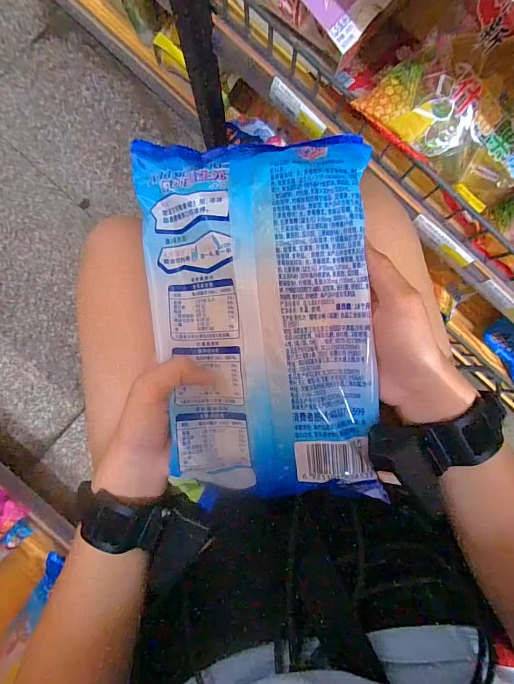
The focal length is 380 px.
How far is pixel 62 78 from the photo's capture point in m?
0.809

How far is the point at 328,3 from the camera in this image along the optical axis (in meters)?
0.351

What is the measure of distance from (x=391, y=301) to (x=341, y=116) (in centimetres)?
27.6

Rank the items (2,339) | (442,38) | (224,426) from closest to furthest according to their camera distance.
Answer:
(224,426), (442,38), (2,339)

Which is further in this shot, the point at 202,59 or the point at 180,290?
the point at 202,59

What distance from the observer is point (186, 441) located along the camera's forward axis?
25.9 cm

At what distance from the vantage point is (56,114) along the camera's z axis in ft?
2.630

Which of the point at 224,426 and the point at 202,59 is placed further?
the point at 202,59

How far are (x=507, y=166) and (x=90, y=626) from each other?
1.657 feet

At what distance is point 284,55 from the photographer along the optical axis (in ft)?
1.321

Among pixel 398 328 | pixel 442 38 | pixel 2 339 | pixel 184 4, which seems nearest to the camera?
pixel 398 328

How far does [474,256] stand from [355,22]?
0.263 m

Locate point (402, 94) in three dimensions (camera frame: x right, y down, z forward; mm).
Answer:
(131, -224, 341)

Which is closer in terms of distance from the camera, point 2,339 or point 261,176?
point 261,176

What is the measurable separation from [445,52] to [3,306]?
85.8 cm

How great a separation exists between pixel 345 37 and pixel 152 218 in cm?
26.7

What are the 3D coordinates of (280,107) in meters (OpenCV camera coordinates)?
(0.028, -0.272, 0.438)

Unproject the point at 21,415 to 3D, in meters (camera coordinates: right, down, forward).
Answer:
(-0.494, 0.154, 0.795)

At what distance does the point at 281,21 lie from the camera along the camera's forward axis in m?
0.385

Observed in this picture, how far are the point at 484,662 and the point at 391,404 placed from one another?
20.6 centimetres

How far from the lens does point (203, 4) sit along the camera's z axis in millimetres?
411

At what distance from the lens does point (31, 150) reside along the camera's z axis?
2.648 feet

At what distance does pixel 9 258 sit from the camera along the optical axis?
795mm
